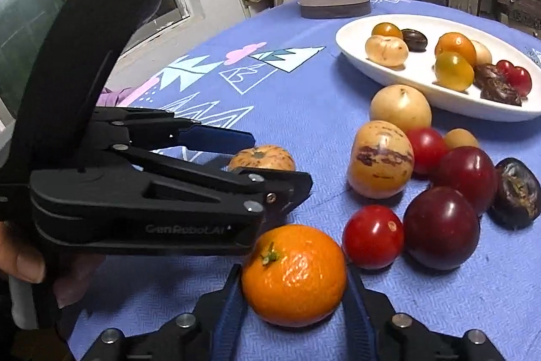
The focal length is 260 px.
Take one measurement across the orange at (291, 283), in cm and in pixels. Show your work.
Physical size ≈ 4.4 cm
Edge pixels: (270, 323), (321, 230)
Apparent size = √((321 − 270)² + (323 − 230)²) = 106 px
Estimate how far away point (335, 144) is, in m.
0.185
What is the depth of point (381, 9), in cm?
42.4
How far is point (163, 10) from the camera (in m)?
0.976
